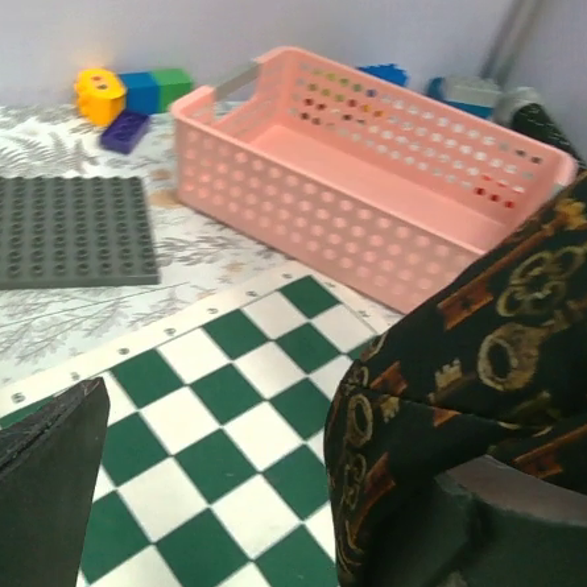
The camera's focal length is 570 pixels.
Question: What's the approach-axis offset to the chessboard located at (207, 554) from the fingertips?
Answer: 0.6 in

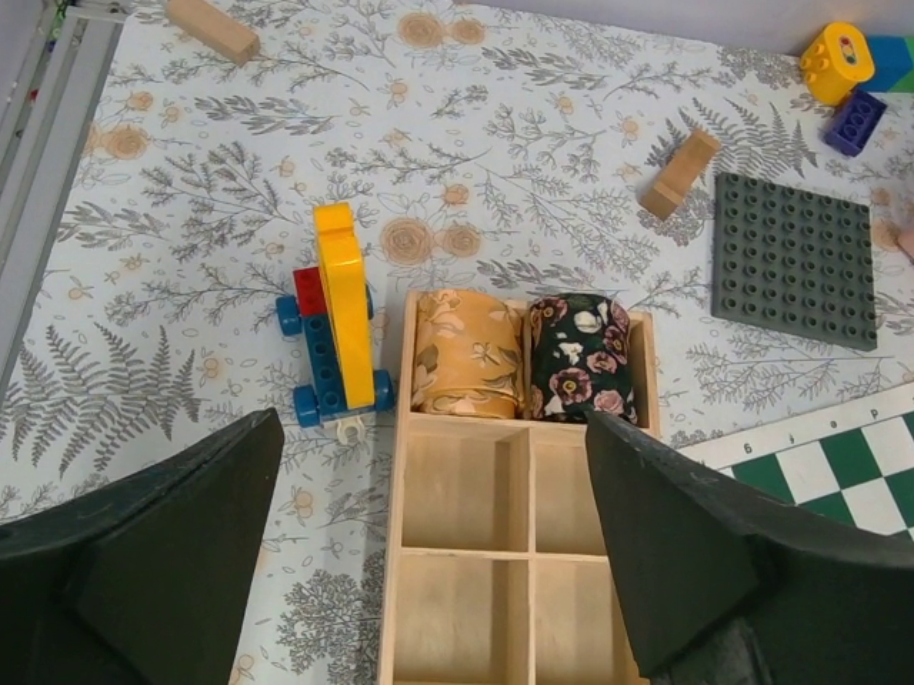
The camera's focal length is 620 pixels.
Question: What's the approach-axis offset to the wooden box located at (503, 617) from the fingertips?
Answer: 1.3 in

